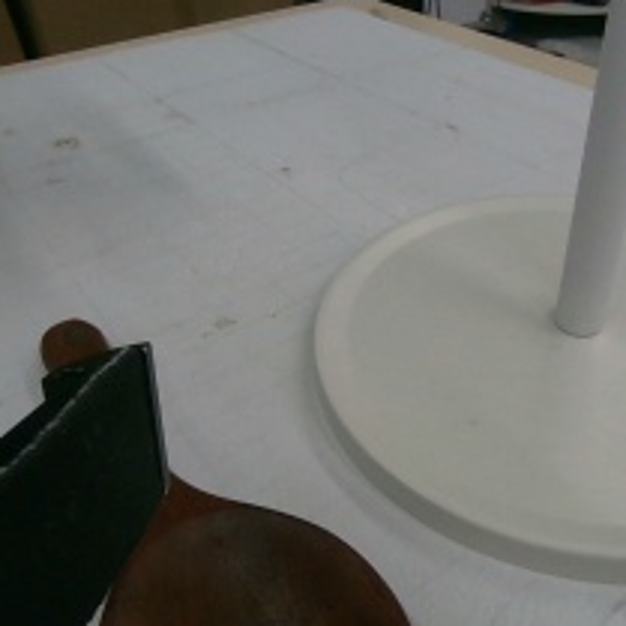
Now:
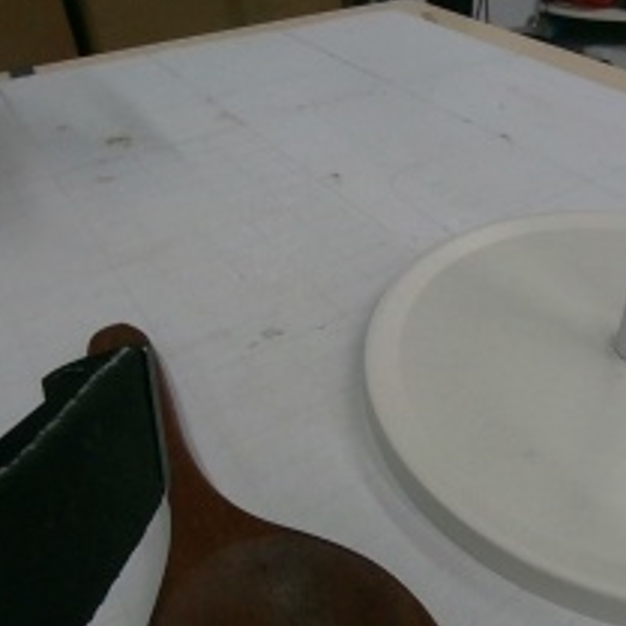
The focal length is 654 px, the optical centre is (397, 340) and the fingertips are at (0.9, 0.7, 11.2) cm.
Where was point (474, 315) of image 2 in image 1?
[421, 297]
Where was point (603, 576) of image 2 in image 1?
[542, 530]
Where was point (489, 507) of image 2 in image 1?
[435, 474]
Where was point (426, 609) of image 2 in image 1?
[378, 572]
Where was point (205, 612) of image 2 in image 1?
[162, 585]
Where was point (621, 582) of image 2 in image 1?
[559, 535]
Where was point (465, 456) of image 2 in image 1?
[412, 428]
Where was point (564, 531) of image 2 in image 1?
[506, 492]
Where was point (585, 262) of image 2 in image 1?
[529, 242]
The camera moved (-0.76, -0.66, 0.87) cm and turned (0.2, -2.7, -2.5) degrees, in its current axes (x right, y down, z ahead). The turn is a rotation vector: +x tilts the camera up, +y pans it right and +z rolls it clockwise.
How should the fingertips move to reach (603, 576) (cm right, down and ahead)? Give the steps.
In image 1: (542, 530)
Lens distortion: small
Without the rotation = (542, 530) rotated by (-0.2, 2.7, 2.5) degrees = (566, 542)
Parallax in x = 566 - 603 = -37 px
Pixels from centre = 566 - 397 = 169 px
Depth = (focal length × move right - pixels from centre × move ahead) / parallax = (654 × (-0.76) - 169 × 0.87) / (-37) = (-497.04 - 147.03) / (-37) = -644.07 / (-37) = 17.4 cm
Right of the camera = (x - centre x) × depth / focal length = (603 - 397) × 17.4 / 654 = 5.5 cm
Down from the camera = (y - centre y) × depth / focal length = (576 - 340) × 17.4 / 654 = 6.3 cm
From the fingertips = (right, down, depth) - fingertips = (5.5, 6.3, 17.4) - (0.9, 0.7, 11.2) = (4.6, 5.6, 6.2) cm
Would the fingertips close on that exact spot? no
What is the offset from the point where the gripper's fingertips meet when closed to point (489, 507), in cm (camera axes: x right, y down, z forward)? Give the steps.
In image 1: (435, 474)
Lens distortion: small
Without the rotation = (435, 474) rotated by (-0.2, 2.7, 2.5) degrees = (460, 479)
Parallax in x = 460 - 489 = -29 px
Pixels from centre = 460 - 397 = 63 px
Depth = (focal length × move right - pixels from centre × move ahead) / parallax = (654 × (-0.76) - 63 × 0.87) / (-29) = (-497.04 - 54.81) / (-29) = -551.85 / (-29) = 19.0 cm
Right of the camera = (x - centre x) × depth / focal length = (489 - 397) × 19.0 / 654 = 2.7 cm
Down from the camera = (y - centre y) × depth / focal length = (507 - 340) × 19.0 / 654 = 4.9 cm
From the fingertips = (right, down, depth) - fingertips = (2.7, 4.9, 19.0) - (0.9, 0.7, 11.2) = (1.8, 4.2, 7.8) cm
Would the fingertips close on that exact spot? no
